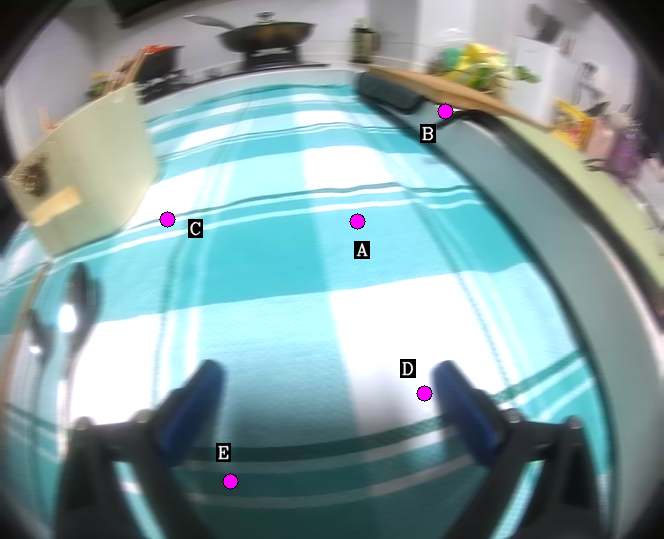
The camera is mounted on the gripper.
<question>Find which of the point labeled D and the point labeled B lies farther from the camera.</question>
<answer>the point labeled B</answer>
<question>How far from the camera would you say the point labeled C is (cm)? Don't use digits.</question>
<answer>eighteen centimetres</answer>
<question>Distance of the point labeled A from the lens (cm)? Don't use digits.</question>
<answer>seventeen centimetres</answer>
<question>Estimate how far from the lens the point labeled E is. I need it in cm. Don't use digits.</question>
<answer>eight centimetres</answer>
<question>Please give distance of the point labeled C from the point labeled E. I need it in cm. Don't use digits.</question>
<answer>twenty centimetres</answer>
